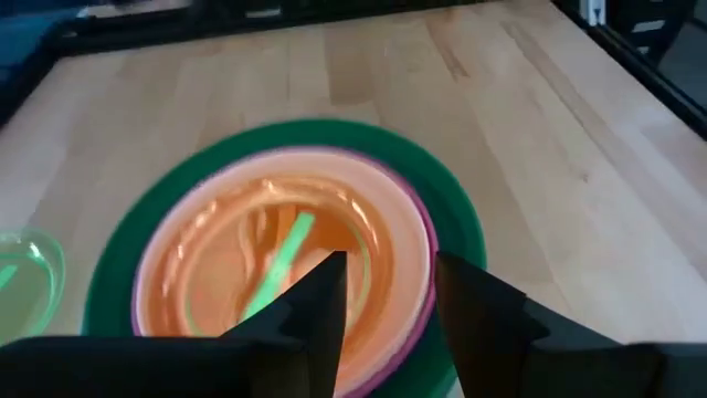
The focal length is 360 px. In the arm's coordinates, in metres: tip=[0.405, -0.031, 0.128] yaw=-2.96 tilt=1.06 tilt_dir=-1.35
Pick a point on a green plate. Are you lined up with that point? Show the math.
Green plate: at (423, 379)
Going straight down, the gripper lands at: (390, 357)
Gap right in the picture ≈ 0.015 m
Gap up in the picture ≈ -0.011 m
Picture right, in the arm's axes = (cos(yaw), sin(yaw)) = (cos(-2.96), sin(-2.96)) = (-0.984, -0.181)
Picture up, in the arm's axes = (-sin(yaw), cos(yaw)) = (0.181, -0.984)
Move = gap right × picture right + gap up × picture up = 0.015 × (-0.984, -0.181) + (-0.011) × (0.181, -0.984) = (-0.017, 0.008) m
New position = tip + move = (0.405, -0.031) + (-0.017, 0.008) = (0.388, -0.023) m
Distance to move = √((-0.017)² + 0.008²) = 0.019 m
Lined up (within 0.02 m)? 0.019 < 0.02, so yes
